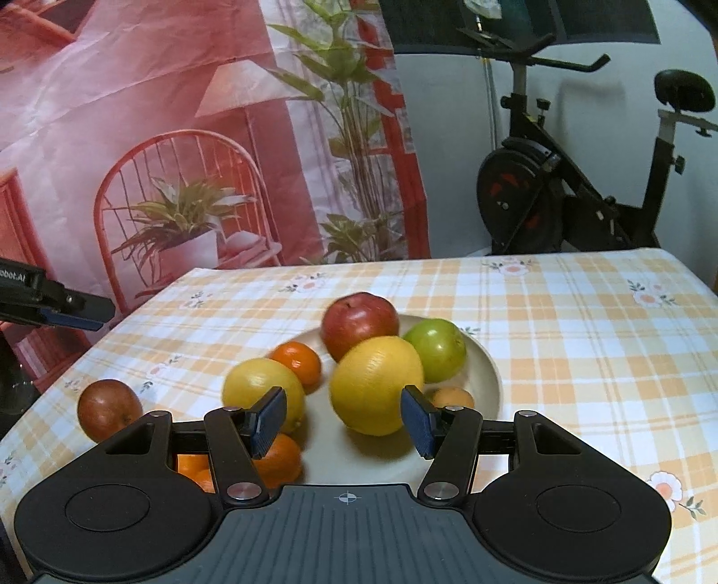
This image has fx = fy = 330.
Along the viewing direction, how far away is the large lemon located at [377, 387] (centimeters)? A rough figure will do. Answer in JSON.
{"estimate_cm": 18}
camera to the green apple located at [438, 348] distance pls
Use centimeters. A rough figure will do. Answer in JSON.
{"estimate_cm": 21}
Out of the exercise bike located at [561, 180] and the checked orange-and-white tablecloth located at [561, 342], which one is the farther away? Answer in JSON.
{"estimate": "exercise bike"}
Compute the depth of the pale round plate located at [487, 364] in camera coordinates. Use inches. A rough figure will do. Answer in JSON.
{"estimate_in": 8}
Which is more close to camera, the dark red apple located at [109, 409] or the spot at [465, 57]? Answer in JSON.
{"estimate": "dark red apple located at [109, 409]"}
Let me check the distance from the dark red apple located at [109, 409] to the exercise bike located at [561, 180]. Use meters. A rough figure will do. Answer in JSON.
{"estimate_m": 1.32}
